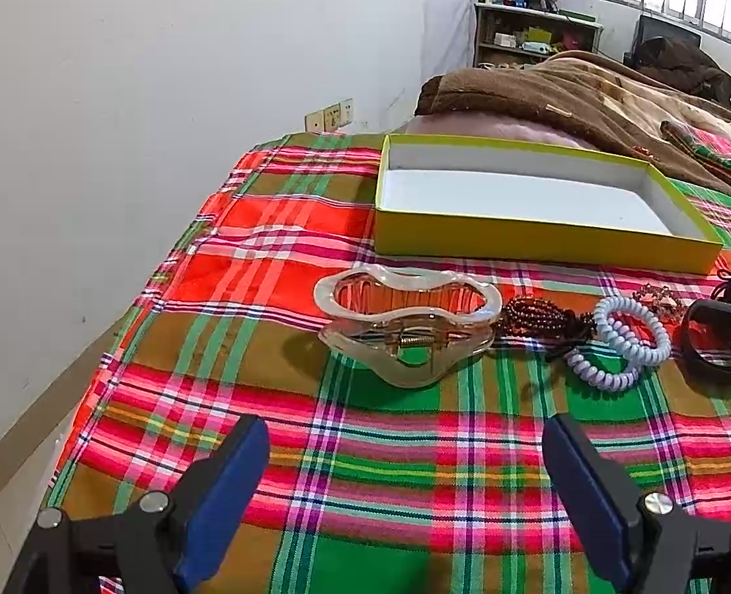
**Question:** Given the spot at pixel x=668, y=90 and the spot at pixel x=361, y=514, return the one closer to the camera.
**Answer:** Going with the spot at pixel x=361, y=514.

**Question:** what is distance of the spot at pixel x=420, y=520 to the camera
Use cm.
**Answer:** 14.0 centimetres from the camera.

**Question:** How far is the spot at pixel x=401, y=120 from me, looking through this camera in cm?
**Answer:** Approximately 166.9 centimetres.

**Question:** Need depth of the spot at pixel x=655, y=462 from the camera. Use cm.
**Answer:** Somewhere near 14.4 centimetres.

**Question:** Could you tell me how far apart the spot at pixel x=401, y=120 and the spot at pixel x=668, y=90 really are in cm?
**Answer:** Straight line: 123.9 centimetres.

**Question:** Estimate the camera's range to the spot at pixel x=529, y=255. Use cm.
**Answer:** The spot at pixel x=529, y=255 sits about 25.7 centimetres away.

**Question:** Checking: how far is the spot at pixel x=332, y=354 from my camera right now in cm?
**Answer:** 20.6 centimetres or so.

